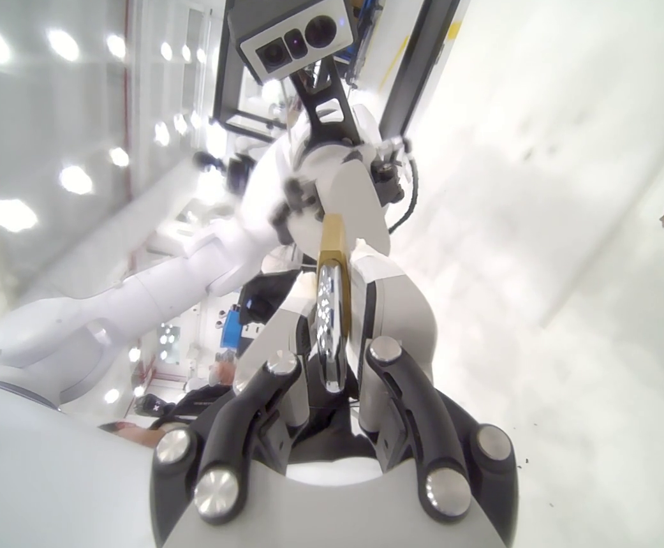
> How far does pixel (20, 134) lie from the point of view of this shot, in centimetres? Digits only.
318
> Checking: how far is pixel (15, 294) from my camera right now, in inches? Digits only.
138
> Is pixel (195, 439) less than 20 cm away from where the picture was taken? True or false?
True
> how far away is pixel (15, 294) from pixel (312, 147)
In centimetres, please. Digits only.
498
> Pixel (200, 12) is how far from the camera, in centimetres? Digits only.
471
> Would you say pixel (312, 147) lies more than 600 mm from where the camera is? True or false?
False
